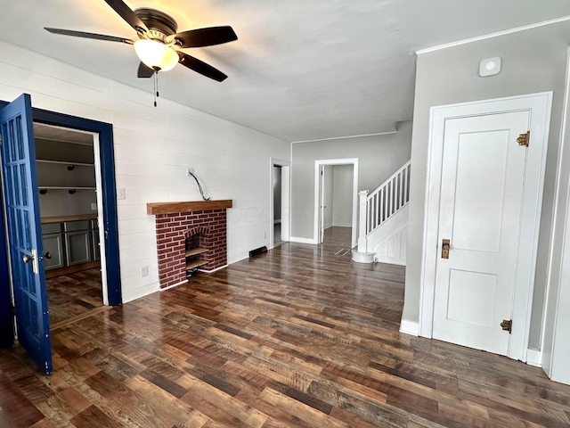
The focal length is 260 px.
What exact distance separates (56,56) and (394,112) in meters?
4.24

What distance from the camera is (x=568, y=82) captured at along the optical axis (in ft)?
5.93

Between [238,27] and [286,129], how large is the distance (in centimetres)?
333

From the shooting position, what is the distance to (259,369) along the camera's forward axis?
2.00m

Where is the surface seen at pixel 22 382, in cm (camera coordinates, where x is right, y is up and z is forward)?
(-189, -122, 188)

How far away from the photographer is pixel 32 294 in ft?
6.51

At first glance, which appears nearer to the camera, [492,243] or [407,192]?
[492,243]

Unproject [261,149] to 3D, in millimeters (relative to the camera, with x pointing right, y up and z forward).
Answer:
(-504, 1379, 5551)

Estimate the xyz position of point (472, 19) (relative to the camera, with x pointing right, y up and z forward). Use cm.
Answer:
(131, 136, 182)

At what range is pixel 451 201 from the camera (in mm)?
2273

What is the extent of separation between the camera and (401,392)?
1.77m

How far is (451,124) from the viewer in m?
2.21

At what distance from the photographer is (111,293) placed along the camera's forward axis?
9.93ft

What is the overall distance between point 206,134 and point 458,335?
415 cm

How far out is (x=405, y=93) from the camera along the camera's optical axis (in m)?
3.28

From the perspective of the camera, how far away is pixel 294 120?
455 centimetres

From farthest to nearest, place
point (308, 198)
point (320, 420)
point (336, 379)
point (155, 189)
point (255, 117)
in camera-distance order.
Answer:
point (308, 198)
point (255, 117)
point (155, 189)
point (336, 379)
point (320, 420)

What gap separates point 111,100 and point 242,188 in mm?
2530

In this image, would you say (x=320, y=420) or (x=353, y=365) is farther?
(x=353, y=365)

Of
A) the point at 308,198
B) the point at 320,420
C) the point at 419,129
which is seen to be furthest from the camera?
the point at 308,198

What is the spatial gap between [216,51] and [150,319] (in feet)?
8.95

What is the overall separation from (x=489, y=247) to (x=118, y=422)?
2943 millimetres

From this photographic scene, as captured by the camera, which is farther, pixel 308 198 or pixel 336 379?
pixel 308 198
